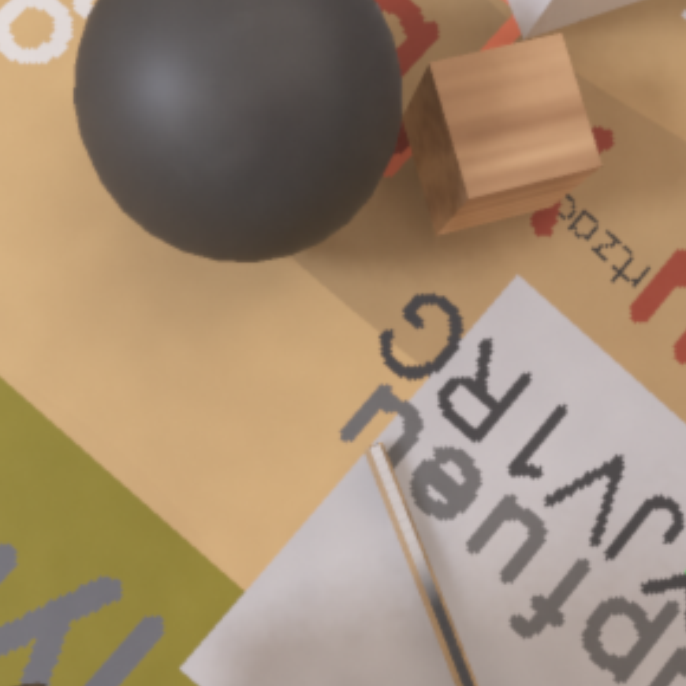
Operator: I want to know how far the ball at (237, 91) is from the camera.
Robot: It's 4.4 in away.
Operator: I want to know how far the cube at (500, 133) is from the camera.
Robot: It's 5.6 in away.
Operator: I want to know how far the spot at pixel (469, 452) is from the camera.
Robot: It's 6.2 in away.
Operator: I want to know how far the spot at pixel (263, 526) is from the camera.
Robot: It's 6.0 in away.
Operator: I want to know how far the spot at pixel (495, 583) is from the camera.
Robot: It's 6.1 in away.
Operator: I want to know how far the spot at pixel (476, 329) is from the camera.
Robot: It's 6.3 in away.
